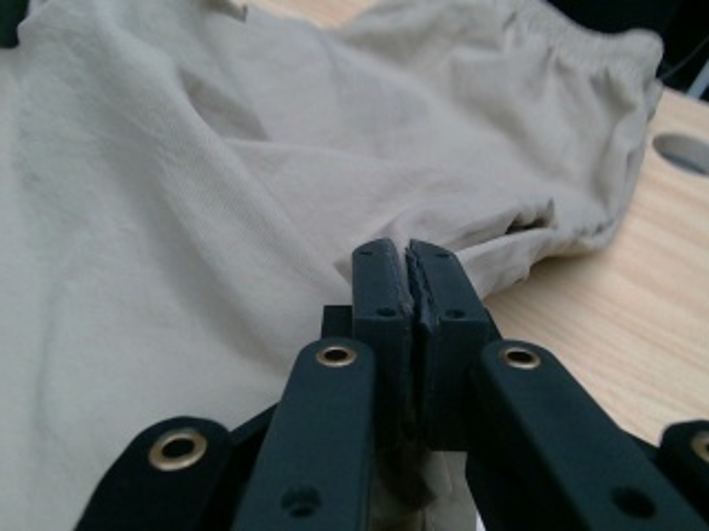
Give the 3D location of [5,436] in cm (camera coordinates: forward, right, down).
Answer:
(15.3, -11.1, 5.5)

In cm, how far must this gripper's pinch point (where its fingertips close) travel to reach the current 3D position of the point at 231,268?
7.1

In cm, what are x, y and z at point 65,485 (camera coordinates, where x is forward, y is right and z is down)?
(14.0, -8.4, 6.4)

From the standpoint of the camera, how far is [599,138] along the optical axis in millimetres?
285

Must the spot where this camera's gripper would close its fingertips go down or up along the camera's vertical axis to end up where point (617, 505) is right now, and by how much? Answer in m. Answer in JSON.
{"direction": "down", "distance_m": 0.017}

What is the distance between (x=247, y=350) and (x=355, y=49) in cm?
24.4

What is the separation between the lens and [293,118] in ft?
0.875

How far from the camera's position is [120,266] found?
177 millimetres

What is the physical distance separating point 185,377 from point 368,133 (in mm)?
170

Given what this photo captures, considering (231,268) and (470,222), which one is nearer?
(231,268)

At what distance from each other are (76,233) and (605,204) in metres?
0.258

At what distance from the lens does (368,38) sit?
0.327 m

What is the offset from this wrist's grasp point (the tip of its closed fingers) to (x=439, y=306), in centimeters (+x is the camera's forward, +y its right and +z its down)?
(-3.1, 0.4, 0.0)

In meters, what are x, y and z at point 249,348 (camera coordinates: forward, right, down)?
(0.162, -0.035, 0.028)

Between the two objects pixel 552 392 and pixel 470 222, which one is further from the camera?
pixel 470 222

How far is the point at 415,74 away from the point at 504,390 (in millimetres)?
296

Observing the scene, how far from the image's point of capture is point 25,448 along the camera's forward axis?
0.150 metres

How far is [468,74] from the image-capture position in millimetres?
311

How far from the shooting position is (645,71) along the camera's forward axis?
12.07 inches

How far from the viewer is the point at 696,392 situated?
19.7 centimetres

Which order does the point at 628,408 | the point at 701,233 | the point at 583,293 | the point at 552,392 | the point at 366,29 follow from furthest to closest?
the point at 366,29, the point at 701,233, the point at 583,293, the point at 628,408, the point at 552,392

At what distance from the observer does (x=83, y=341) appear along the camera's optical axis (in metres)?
0.169

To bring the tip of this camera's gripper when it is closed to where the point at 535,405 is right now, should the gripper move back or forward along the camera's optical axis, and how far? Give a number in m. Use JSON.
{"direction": "back", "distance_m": 0.051}

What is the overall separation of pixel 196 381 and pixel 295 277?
48mm

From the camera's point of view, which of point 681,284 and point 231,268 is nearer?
point 231,268

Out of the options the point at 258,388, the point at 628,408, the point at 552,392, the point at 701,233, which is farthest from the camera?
the point at 701,233

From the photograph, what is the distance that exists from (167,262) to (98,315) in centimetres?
3.1
